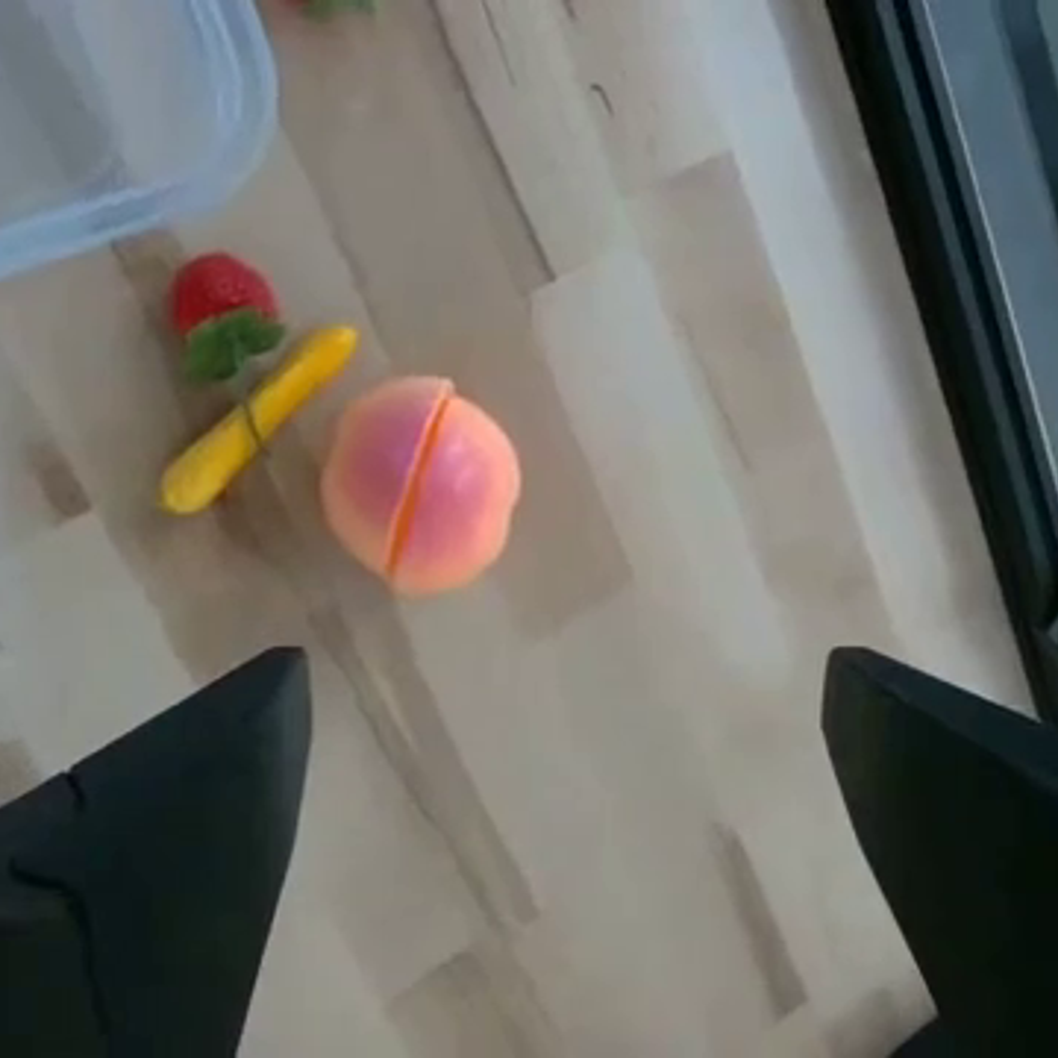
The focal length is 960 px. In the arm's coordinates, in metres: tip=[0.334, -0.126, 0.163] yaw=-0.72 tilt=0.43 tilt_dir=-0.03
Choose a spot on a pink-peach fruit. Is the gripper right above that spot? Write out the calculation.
Pink-peach fruit: at (424, 486)
Where the gripper would land: (359, 552)
Gap right in the picture ≈ 0.013 m
Gap up in the picture ≈ 0.017 m
Picture right, in the arm's axes = (cos(yaw), sin(yaw)) = (cos(-0.72), sin(-0.72)) = (0.752, -0.659)
Picture up, in the arm's axes = (-sin(yaw), cos(yaw)) = (0.659, 0.752)
Move = gap right × picture right + gap up × picture up = 0.013 × (0.752, -0.659) + 0.017 × (0.659, 0.752) = (0.021, 0.004) m
Target = tip + move = (0.334, -0.126) + (0.021, 0.004) = (0.355, -0.122) m
Length of the move = √(0.021² + 0.004²) = 0.021 m
Lined up (within 0.02 m)? 0.021 ≥ 0.02, so no
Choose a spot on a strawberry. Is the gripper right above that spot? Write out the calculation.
Strawberry: at (230, 307)
Where the gripper would land: (359, 552)
Gap right in the picture ≈ -0.030 m
Gap up in the picture ≈ 0.060 m
Picture right, in the arm's axes = (cos(yaw), sin(yaw)) = (cos(-0.72), sin(-0.72)) = (0.752, -0.659)
Picture up, in the arm's axes = (-sin(yaw), cos(yaw)) = (0.659, 0.752)
Move = gap right × picture right + gap up × picture up = -0.030 × (0.752, -0.659) + 0.060 × (0.659, 0.752) = (0.017, 0.065) m
Target = tip + move = (0.334, -0.126) + (0.017, 0.065) = (0.351, -0.061) m
Length of the move = √(0.017² + 0.065²) = 0.067 m
Lined up (within 0.02 m)? 0.067 ≥ 0.02, so no
